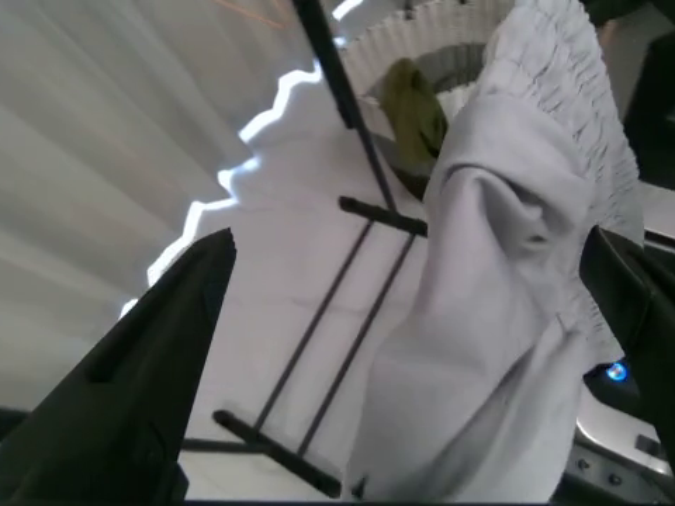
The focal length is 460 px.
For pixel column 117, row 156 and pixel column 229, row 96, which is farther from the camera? pixel column 229, row 96
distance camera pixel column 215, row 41 ~1.37 meters
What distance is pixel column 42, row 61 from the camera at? ~1.04 meters
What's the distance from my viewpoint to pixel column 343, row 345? ~1.26 meters
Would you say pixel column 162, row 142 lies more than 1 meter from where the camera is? yes
